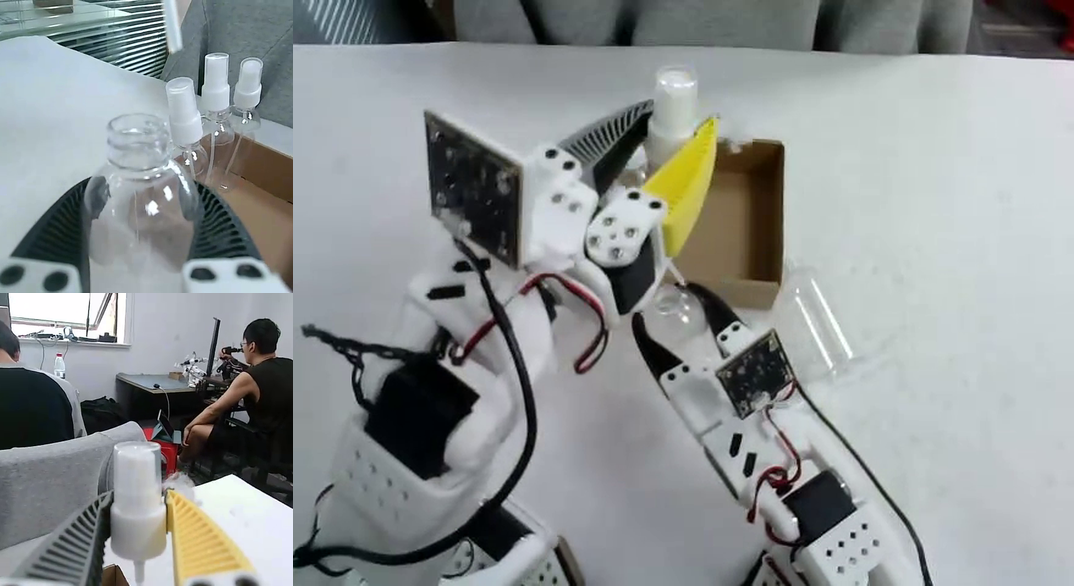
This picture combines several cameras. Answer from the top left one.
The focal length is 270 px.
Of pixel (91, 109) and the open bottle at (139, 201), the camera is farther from pixel (91, 109).
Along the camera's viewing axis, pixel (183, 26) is 496 millimeters out.
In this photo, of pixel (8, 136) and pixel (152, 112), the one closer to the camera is pixel (8, 136).
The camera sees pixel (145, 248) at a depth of 101 millimeters.
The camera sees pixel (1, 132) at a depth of 381 millimeters.
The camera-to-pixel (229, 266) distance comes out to 76 millimeters.
